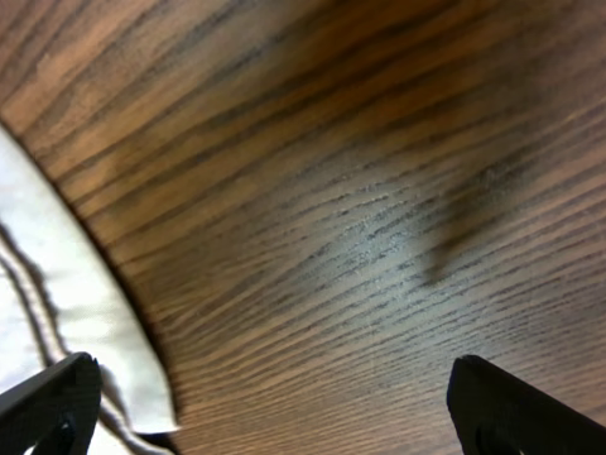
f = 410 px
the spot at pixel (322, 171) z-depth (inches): 4
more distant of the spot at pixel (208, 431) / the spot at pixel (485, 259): spot at pixel (208, 431)
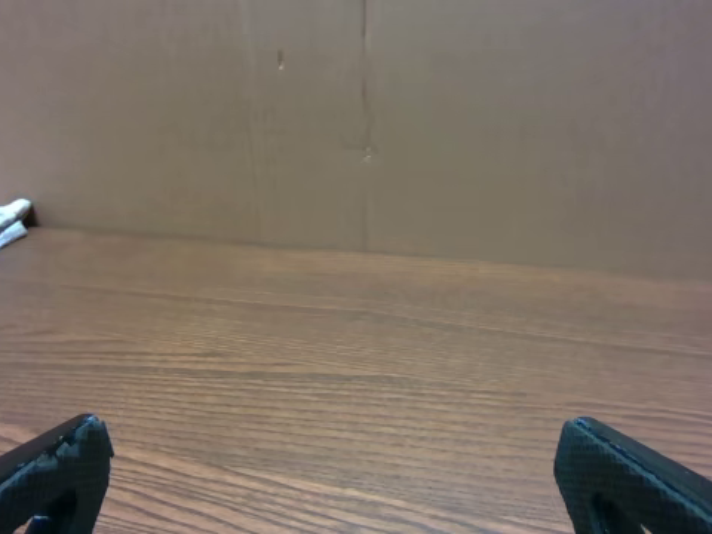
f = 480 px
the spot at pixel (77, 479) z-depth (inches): 3
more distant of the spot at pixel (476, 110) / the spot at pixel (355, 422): spot at pixel (476, 110)
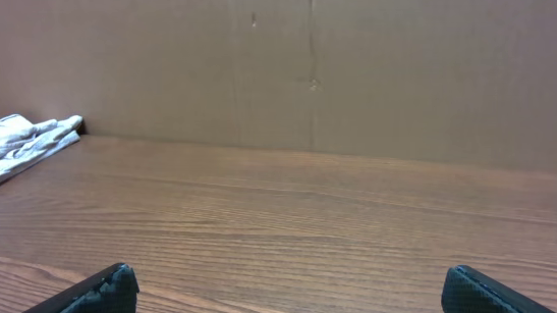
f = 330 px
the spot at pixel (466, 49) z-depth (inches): 20
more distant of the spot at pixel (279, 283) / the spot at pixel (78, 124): spot at pixel (78, 124)
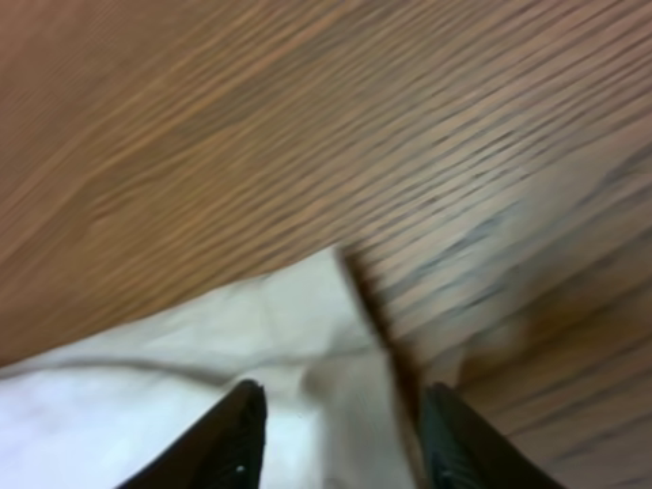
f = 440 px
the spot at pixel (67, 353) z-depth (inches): 8
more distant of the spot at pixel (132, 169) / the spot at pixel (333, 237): spot at pixel (132, 169)
